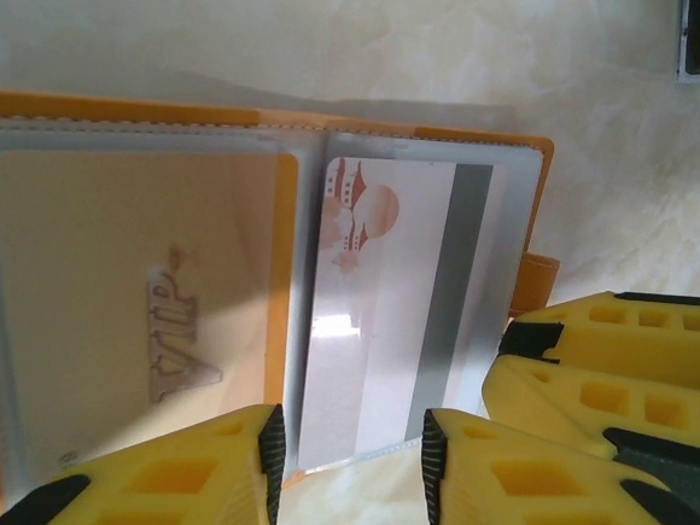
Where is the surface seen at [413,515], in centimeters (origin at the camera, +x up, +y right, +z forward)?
(-10.1, 2.5, 18.9)

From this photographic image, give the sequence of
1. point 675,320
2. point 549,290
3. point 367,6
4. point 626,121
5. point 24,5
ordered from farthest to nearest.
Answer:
point 626,121
point 549,290
point 675,320
point 367,6
point 24,5

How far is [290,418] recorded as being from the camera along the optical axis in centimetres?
12.1

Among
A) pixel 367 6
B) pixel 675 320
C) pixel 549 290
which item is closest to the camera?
pixel 367 6

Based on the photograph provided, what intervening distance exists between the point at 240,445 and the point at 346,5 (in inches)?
3.60

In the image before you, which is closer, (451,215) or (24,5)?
(24,5)

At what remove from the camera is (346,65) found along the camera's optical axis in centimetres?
10.8

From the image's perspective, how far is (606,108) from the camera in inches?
6.75

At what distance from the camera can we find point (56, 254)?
0.076 meters

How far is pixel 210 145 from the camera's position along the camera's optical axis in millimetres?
86

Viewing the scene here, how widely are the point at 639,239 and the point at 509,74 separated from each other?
5.14 inches

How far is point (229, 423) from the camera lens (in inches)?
3.22

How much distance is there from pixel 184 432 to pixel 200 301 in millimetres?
26

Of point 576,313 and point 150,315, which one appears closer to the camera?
point 150,315

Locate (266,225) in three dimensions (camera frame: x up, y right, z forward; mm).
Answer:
(8, -17, 98)

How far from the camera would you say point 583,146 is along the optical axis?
0.562 ft

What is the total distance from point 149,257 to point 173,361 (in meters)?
0.023

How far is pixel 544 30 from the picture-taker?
0.140 meters

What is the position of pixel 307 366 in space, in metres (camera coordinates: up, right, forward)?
(-0.025, -0.010, 0.117)

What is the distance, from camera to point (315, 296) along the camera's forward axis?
111mm

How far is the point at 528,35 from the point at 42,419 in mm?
152

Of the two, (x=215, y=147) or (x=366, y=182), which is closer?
(x=215, y=147)

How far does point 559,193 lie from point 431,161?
81 mm
